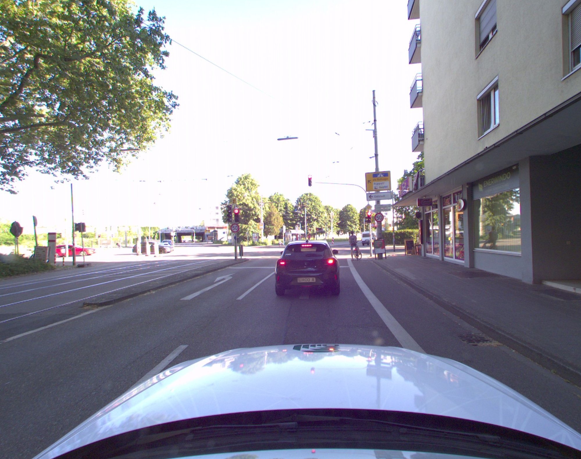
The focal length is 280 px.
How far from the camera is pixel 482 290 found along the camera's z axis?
6.26m

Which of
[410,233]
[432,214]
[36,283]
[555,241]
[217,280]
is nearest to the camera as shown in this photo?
[555,241]

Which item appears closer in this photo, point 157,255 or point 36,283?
point 36,283

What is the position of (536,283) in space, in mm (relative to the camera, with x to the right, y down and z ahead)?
(6129, 1320, 6488)

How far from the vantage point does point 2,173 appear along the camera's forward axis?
19.5m

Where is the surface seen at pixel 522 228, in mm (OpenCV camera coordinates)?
(6084, -21, 6902)

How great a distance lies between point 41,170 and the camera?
24719 millimetres

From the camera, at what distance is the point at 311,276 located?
6.97m

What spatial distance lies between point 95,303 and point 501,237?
11919mm

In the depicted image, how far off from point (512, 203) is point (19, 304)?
14.0 metres

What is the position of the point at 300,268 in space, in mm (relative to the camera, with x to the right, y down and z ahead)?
(274, 963, 7006)

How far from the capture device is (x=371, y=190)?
17258 mm

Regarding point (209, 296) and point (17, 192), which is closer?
point (209, 296)

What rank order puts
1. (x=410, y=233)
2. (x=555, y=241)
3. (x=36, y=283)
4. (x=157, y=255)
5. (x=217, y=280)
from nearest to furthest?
(x=555, y=241) → (x=217, y=280) → (x=36, y=283) → (x=157, y=255) → (x=410, y=233)

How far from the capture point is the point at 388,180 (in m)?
17.0

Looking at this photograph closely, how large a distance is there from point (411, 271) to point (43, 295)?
1155 centimetres

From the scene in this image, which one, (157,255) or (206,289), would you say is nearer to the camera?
(206,289)

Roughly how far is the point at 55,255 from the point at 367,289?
19.8 metres

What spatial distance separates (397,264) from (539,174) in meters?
6.80

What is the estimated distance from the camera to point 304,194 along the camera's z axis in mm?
76023

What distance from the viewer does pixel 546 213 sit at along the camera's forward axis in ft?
21.4

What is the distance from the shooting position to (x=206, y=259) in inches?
827

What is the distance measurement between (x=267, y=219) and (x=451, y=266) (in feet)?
182
